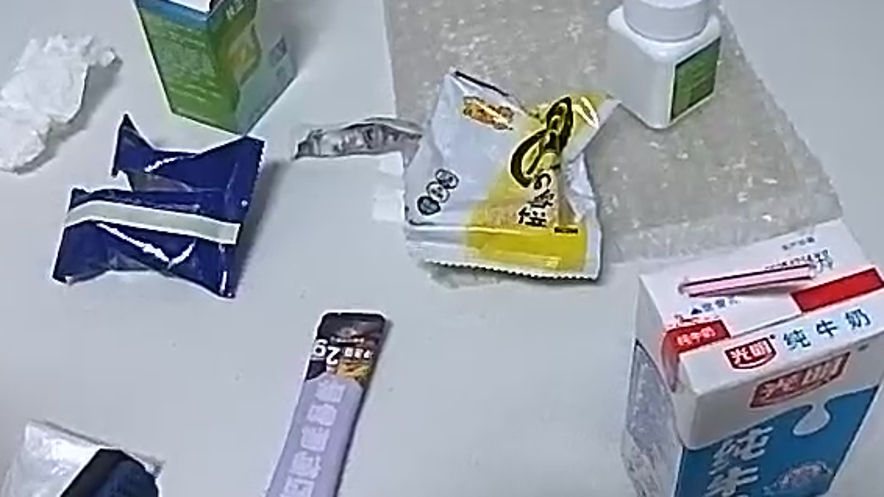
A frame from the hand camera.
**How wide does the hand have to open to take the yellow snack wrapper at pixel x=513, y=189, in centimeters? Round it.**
8 cm

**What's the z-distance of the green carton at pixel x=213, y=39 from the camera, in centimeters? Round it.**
40 cm

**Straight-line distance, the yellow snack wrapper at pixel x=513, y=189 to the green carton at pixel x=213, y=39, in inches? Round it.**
6 in

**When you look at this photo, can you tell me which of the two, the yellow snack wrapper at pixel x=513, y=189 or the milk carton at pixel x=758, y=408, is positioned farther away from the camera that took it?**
the yellow snack wrapper

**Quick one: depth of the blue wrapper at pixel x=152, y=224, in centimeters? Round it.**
38 cm

